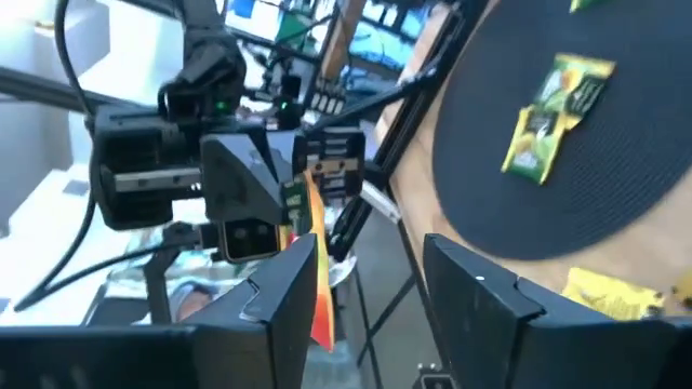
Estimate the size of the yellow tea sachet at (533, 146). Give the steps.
Actual size ≈ 7.4 cm
Edges: (524, 176), (545, 111)
Size in the image = √((545 − 524)² + (176 − 111)²) = 68 px
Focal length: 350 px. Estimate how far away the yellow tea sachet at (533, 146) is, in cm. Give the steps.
Depth = focal length × actual size ÷ size in the image = 350 × 7.4 ÷ 68 = 38.1 cm
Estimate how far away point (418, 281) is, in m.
0.556
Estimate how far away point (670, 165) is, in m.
0.269
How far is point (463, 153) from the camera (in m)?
0.519
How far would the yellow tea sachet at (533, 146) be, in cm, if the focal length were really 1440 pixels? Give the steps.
Depth = focal length × actual size ÷ size in the image = 1440 × 7.4 ÷ 68 = 156.7 cm
